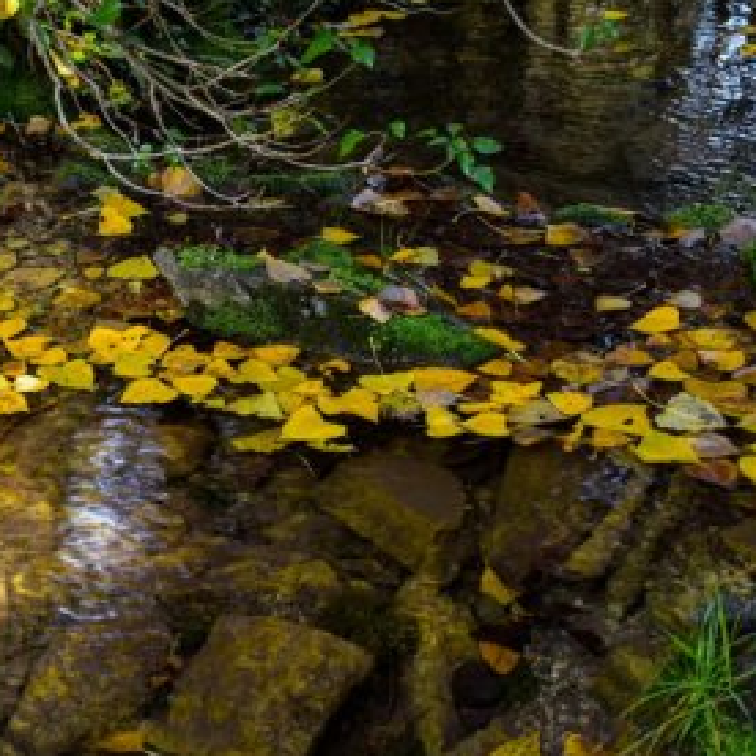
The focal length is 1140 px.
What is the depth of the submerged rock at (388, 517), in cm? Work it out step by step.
Edges: (319, 486), (451, 575)
Real size: about 35.7 cm
Size in pixels = sqrt((451 - 319)^2 + (575 - 486)^2) = 159 px
Depth = focal length * real size / size in pixels = 1140 * 35.7 / 159 = 256.0 cm
